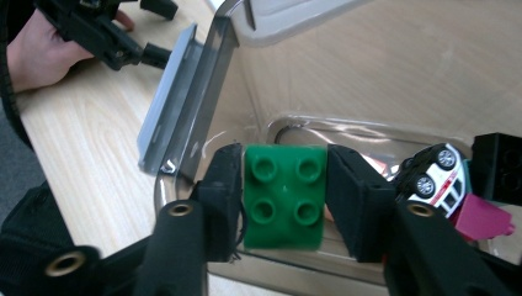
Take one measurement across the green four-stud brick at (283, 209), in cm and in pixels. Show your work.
True size ≈ 3.9 cm
Endpoints: (282, 248), (286, 146)
Apparent size = sqrt((286 - 282)^2 + (248 - 146)^2) = 102 px
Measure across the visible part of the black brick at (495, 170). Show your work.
True size ≈ 4.6 cm
Endpoints: (495, 133), (495, 200)
Apparent size = 200 - 133 = 67 px
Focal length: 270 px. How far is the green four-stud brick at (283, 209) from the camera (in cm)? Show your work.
Distance from the camera = focal length * true size / apparent size = 270 * 3.9 / 102 = 10.3 cm
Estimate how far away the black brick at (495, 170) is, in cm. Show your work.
Distance from the camera = focal length * true size / apparent size = 270 * 4.6 / 67 = 18.5 cm
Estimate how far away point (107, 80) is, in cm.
30.9
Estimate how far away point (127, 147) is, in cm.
27.2
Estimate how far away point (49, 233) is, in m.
0.303
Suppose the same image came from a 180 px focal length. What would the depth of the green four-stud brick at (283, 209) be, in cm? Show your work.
Distance from the camera = focal length * true size / apparent size = 180 * 3.9 / 102 = 6.9 cm
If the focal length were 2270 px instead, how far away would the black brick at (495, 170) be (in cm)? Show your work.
Distance from the camera = focal length * true size / apparent size = 2270 * 4.6 / 67 = 155.9 cm
